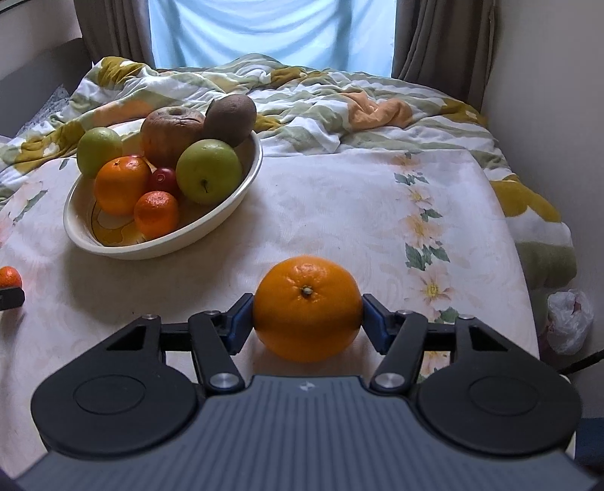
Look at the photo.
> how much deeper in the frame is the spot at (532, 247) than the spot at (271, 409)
The spot at (532, 247) is 277 millimeters farther back.
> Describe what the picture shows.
A black and grey gripper has an orange between its fingers over a pale cloth with a floral pattern, with a bowl of fruit, rumpled patterned bedding and a curtained window behind it.
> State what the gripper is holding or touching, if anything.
The gripper has an orange between its fingers.
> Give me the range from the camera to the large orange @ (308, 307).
111 millimeters from the camera.
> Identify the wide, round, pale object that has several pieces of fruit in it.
It is a bowl.
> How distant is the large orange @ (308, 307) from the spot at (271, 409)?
They're about 64 millimeters apart.
